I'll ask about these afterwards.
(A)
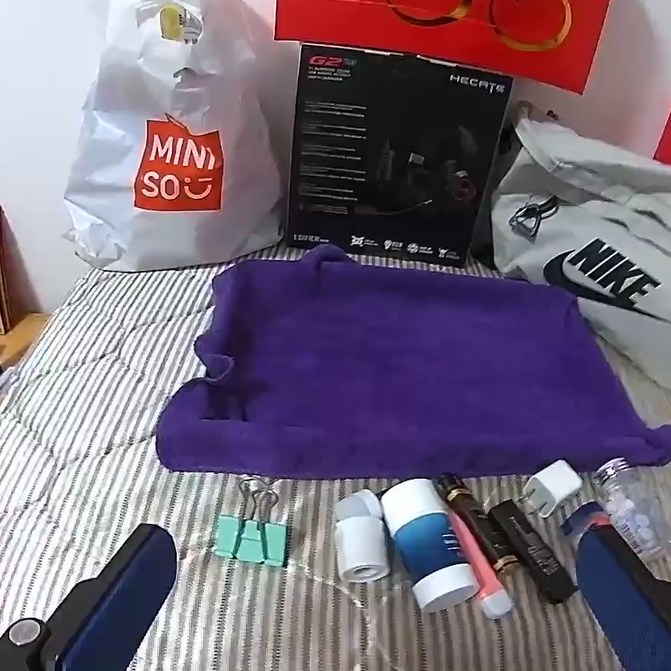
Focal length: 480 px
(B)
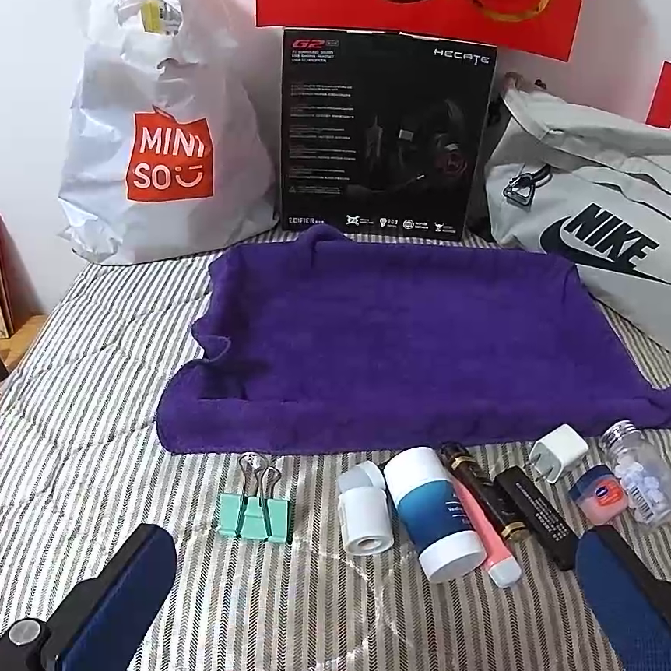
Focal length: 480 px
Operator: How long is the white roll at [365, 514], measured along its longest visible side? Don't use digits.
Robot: fifty-six millimetres
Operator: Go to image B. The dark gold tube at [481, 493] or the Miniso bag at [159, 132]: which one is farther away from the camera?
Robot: the Miniso bag
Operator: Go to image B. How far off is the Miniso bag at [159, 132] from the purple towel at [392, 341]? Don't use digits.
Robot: two hundred eighty-seven millimetres
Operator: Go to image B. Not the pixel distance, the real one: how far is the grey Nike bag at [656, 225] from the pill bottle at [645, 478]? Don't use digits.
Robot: two hundred fifty-four millimetres
